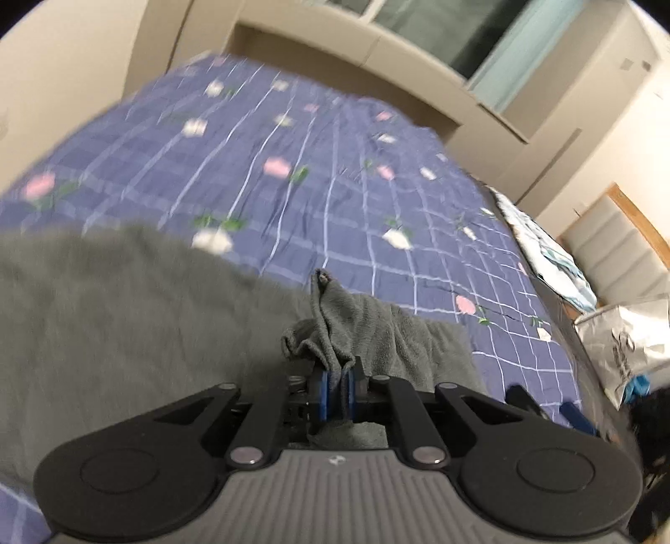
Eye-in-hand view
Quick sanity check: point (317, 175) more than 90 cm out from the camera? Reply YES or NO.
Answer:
NO
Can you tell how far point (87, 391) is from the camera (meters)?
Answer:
Roughly 0.149 m.
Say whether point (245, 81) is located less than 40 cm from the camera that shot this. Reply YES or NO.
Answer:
NO
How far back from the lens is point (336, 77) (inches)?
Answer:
Its depth is about 56.9 in.
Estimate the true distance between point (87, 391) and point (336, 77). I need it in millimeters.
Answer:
roughly 1813 mm
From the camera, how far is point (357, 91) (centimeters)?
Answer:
Maybe 151.0 cm.
